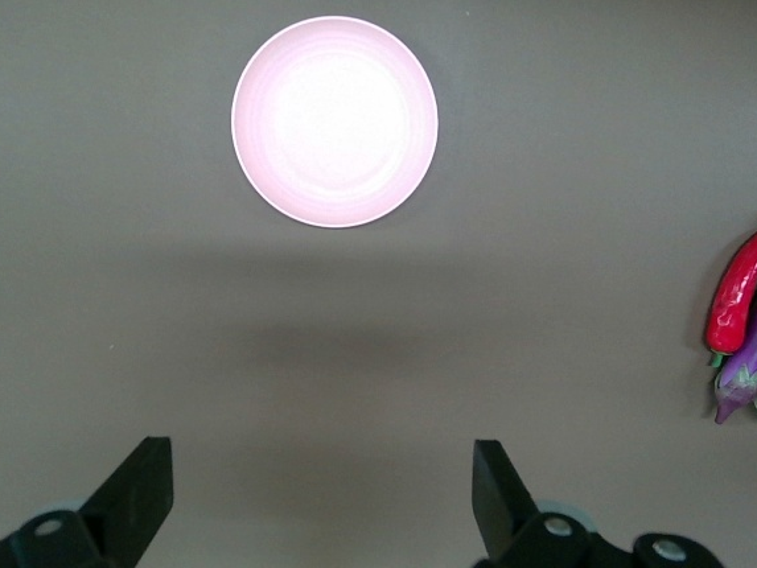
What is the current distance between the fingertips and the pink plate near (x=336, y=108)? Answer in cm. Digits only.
39.9
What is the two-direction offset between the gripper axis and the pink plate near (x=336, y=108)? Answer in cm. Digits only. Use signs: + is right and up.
(-1.1, 17.7)
